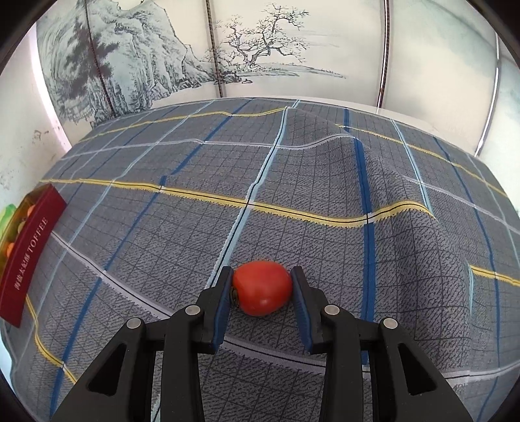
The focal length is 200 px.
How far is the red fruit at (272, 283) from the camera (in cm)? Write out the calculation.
Actual span ~ 3.0 cm
Endpoints: (237, 295), (291, 278)
Apparent span = sqrt((291 - 237)**2 + (295 - 278)**2) = 57 px
Distance from the camera = focal length * actual span / apparent span = 200 * 3.0 / 57 = 10.5 cm
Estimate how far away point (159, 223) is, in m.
0.167
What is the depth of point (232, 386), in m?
0.084
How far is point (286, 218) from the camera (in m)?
0.161
